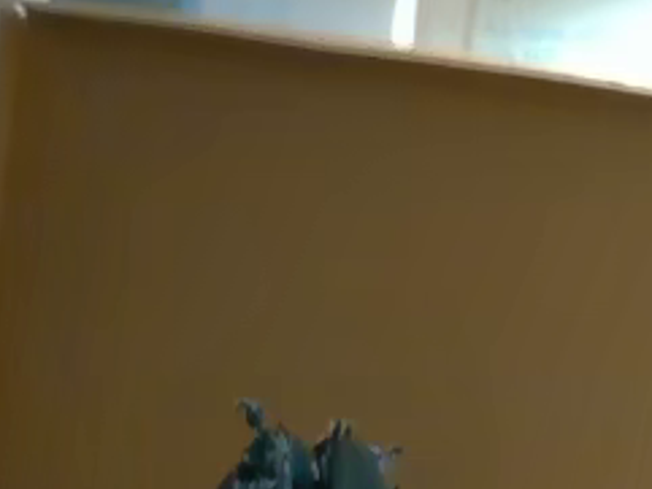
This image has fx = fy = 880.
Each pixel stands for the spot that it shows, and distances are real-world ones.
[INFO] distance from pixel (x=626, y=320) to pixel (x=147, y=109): 519 mm
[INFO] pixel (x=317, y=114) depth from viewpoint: 866 mm
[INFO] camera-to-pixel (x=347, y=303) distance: 894 mm
